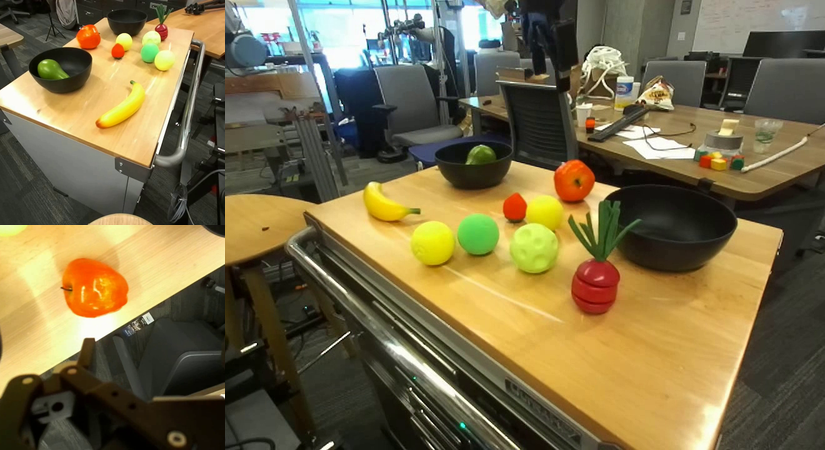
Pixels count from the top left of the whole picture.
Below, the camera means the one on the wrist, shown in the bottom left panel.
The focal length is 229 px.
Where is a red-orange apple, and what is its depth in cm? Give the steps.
Pixel: (95, 287)
Opposite edges: (62, 286), (128, 291)
Span in pixels = √((128 − 62)² + (291 − 286)²) = 66 px
True span ≈ 8.2 cm
Depth = focal length × true span / span in pixels = 229 × 8.2 / 66 = 28.5 cm
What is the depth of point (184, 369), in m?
1.16
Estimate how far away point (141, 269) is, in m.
0.35
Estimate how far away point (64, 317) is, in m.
0.36
